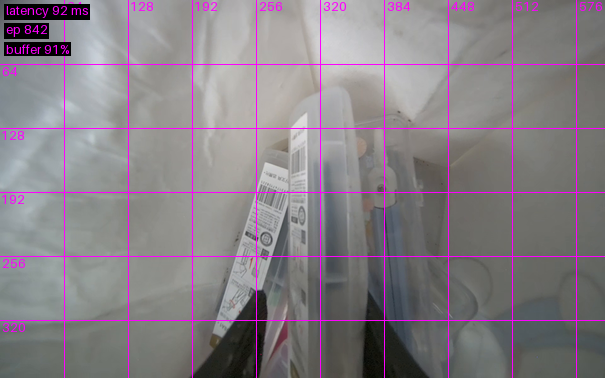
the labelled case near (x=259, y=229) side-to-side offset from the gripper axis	3 centimetres to the left
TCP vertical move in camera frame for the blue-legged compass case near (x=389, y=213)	Up
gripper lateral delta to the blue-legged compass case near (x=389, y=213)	4 centimetres to the right
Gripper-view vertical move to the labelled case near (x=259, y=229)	Up
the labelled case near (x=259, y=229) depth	12 centimetres
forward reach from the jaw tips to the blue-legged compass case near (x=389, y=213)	2 centimetres
